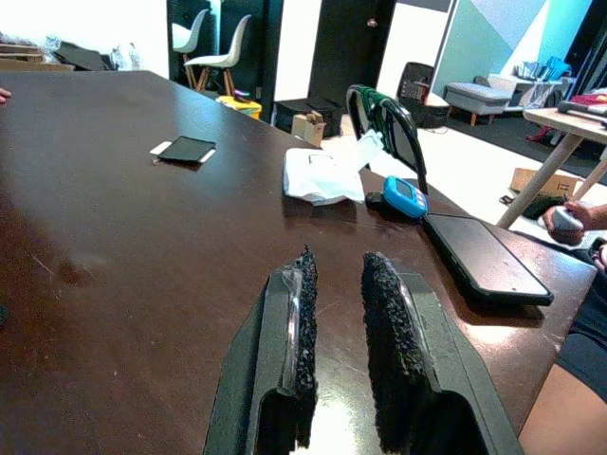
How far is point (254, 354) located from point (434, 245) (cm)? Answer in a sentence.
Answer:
They're about 38.3 cm apart.
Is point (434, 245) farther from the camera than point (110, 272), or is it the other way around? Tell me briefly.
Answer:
Point (434, 245), I'd say.
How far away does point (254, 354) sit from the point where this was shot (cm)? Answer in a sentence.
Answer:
It's about 7.2 cm away.
